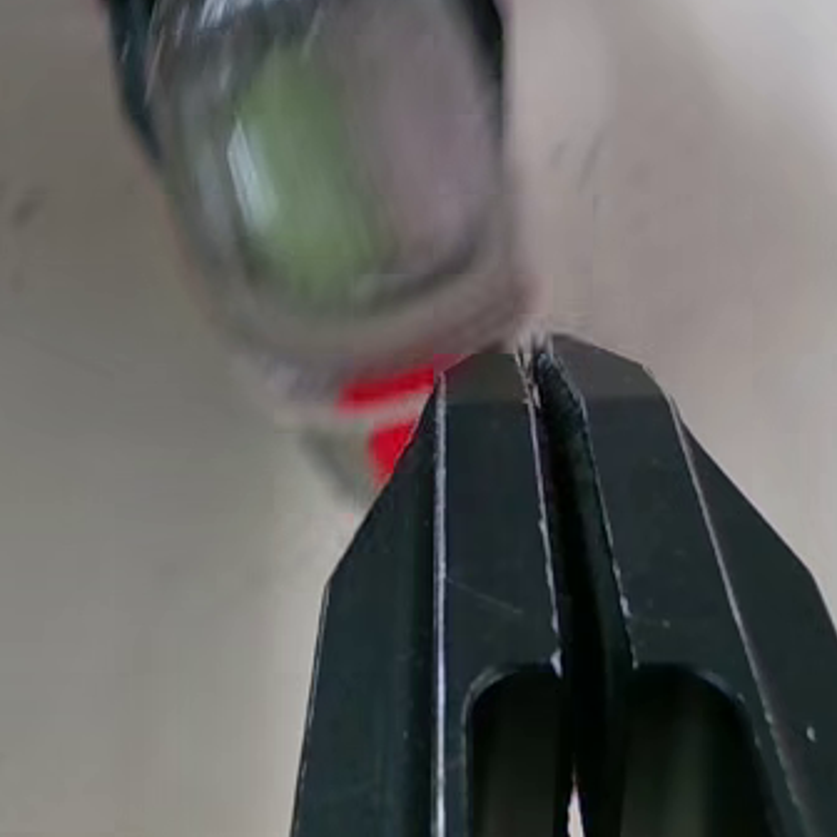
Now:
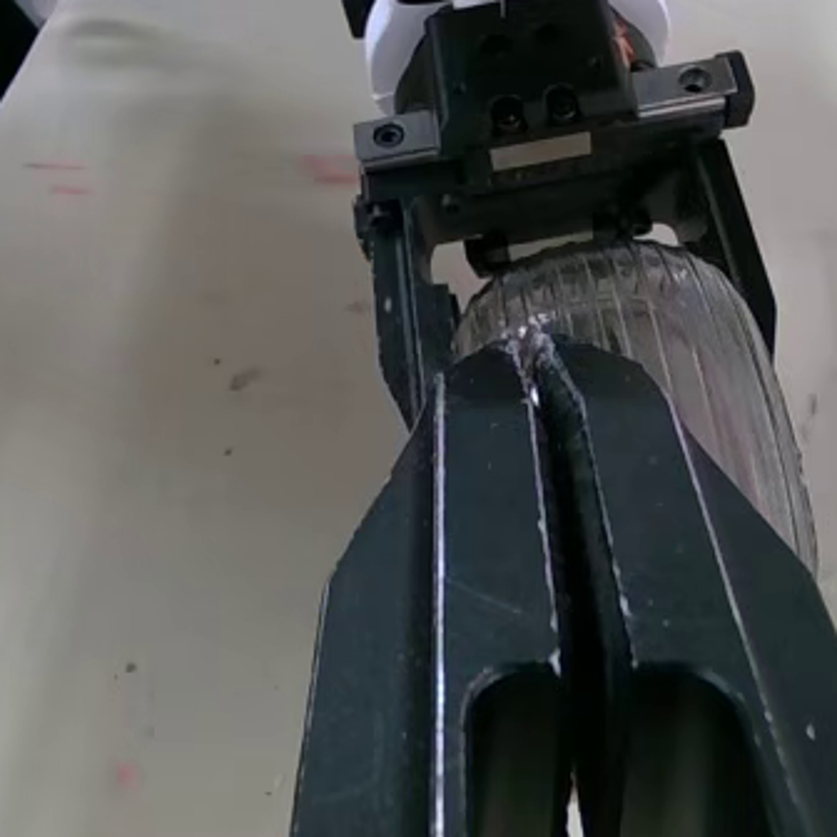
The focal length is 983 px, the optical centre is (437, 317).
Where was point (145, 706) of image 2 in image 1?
out of view
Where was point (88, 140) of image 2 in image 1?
out of view
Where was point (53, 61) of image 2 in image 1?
out of view
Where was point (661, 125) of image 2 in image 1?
out of view
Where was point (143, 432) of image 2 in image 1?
out of view
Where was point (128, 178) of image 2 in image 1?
out of view
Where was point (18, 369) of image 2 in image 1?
out of view
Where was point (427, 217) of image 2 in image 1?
out of view
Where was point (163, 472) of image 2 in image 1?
out of view
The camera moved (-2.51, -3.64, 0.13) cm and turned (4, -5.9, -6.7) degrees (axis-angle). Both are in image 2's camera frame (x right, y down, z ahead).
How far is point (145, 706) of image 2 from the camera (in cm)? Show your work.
In image 1: out of view, so can't triangulate
Estimated depth ≈ 21.1 cm
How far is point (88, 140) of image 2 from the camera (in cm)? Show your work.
In image 1: out of view, so can't triangulate
Estimated depth ≈ 31.9 cm
